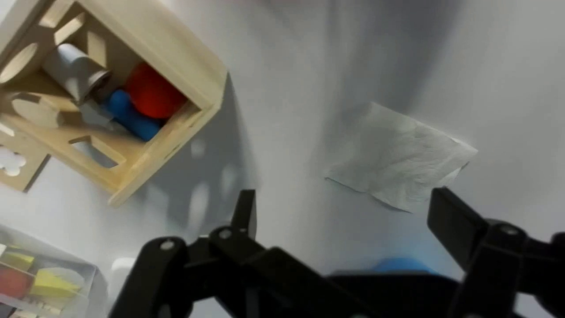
Prompt: closer one? the pale cylinder located at column 74, row 70 / the point at column 320, row 225
Response: the pale cylinder located at column 74, row 70

Prompt: Measured from the camera, is the point at column 93, row 117 farther than the point at column 410, row 229?
Response: no

Prompt: What distance is the point at column 14, row 246 from the camera at?
Response: about 470 mm

Prompt: the point at column 65, row 183 or the point at column 355, row 242 nearer to camera
Response: the point at column 65, row 183

Prompt: Kindly provide the distance between the pale cylinder located at column 74, row 70 and the point at column 503, row 179.
Response: about 590 mm

Prompt: Under 200 mm from the camera, the point at column 503, row 179?
Response: no

Prompt: What is the true 3D distance from the point at column 14, row 246 to the point at column 320, row 225?
Response: about 452 mm

